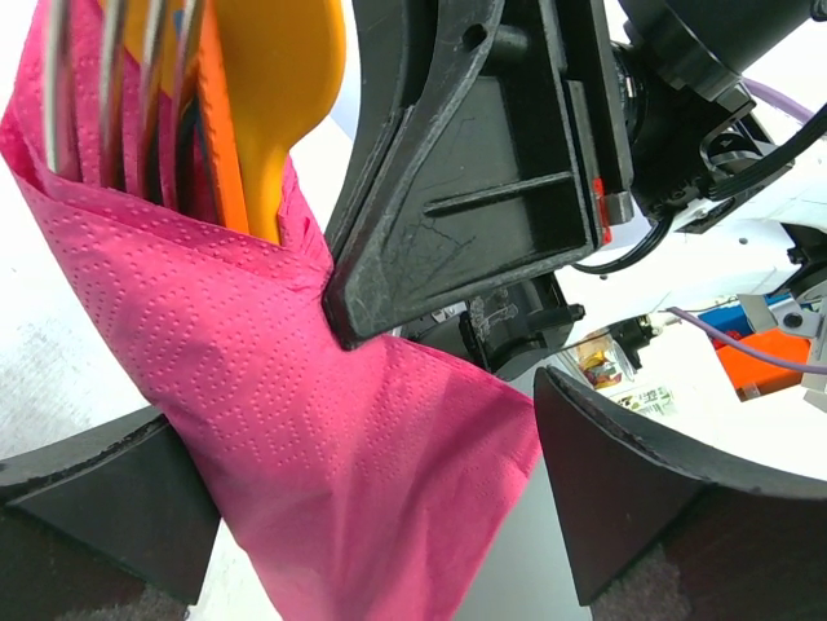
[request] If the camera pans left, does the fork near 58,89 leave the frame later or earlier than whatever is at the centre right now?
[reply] Later
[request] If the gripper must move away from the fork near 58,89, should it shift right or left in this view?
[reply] Right
